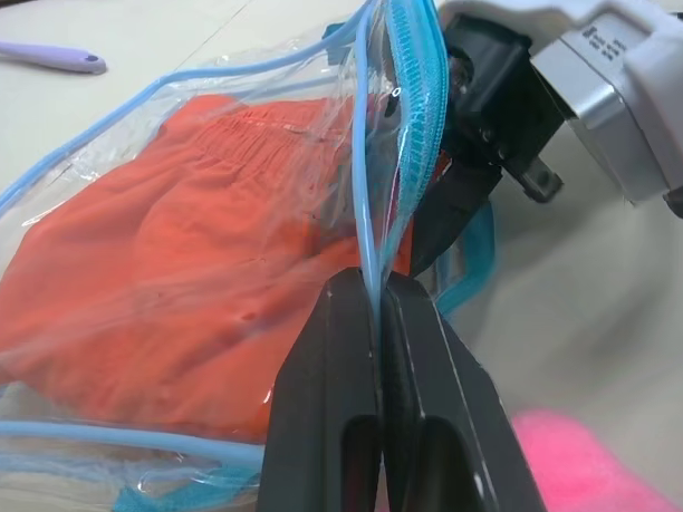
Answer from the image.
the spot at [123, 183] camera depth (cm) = 17.9
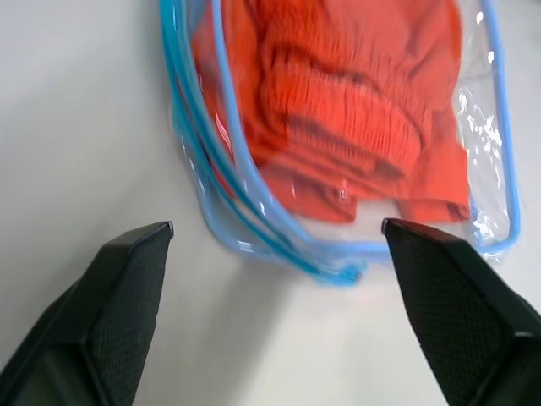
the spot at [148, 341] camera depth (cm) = 8.2
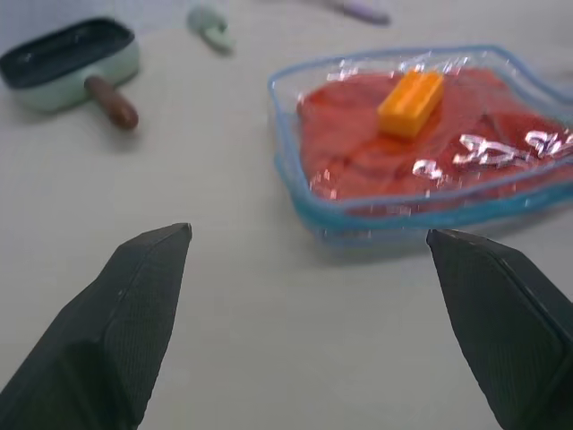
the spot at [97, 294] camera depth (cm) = 6.2
